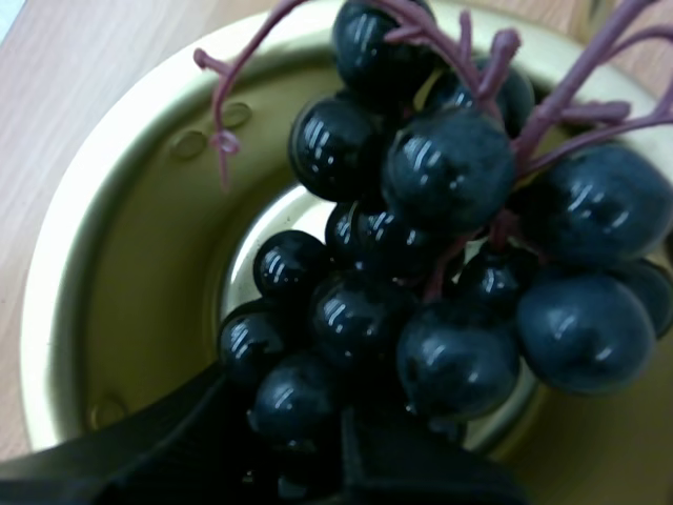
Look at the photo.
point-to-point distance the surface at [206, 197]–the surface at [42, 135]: 113 millimetres.
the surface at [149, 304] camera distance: 129 millimetres.
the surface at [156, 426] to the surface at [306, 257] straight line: 50 millimetres.
